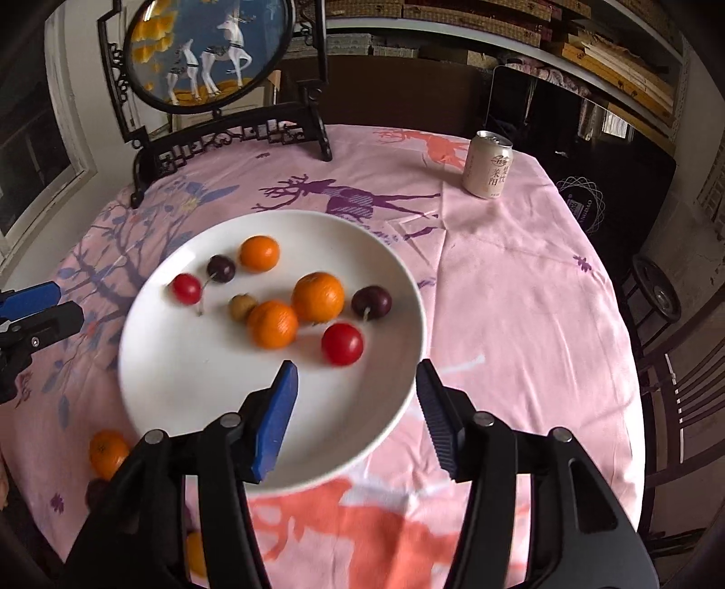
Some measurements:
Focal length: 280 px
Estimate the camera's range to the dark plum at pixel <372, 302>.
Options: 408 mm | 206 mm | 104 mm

206 mm

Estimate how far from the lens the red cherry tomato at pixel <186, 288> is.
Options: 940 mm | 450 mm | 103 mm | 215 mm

215 mm

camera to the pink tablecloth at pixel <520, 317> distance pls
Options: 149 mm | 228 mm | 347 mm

228 mm

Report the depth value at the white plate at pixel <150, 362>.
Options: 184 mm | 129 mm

184 mm

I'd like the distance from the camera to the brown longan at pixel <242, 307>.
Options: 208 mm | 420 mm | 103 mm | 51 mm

208 mm

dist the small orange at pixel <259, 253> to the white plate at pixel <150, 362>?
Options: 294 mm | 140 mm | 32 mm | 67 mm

140 mm

